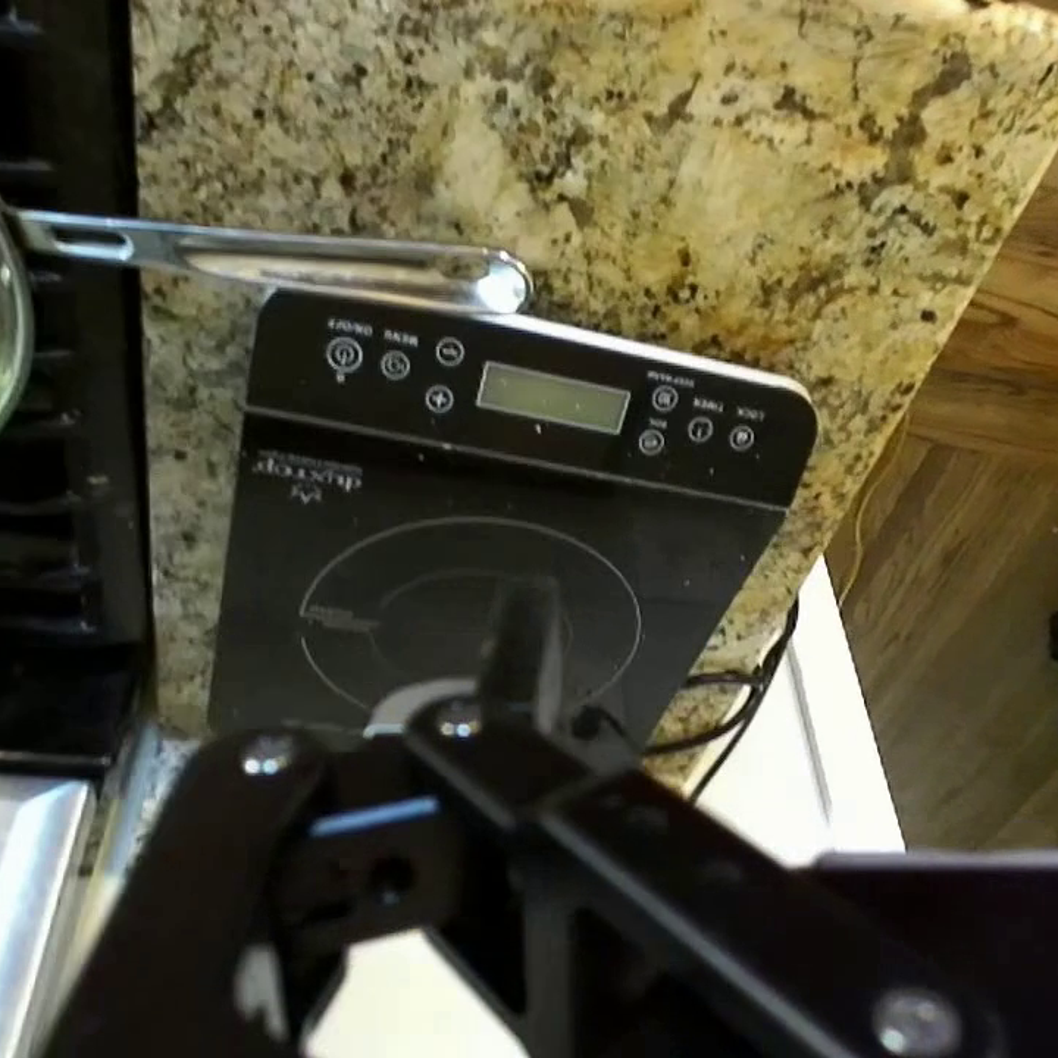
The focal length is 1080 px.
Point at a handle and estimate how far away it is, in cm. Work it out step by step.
Position in the image: (413, 274)
Endpoints: (26, 242), (532, 284)
Apparent span = √((532 − 26)² + (284 − 242)²) = 508 px
Physical span ≈ 21.0 cm
Distance = focal length × physical span ÷ apparent span = 1080 × 21.0 ÷ 508 = 44.6 cm
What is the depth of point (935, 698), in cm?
263.4
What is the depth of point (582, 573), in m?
0.633
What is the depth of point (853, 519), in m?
2.116
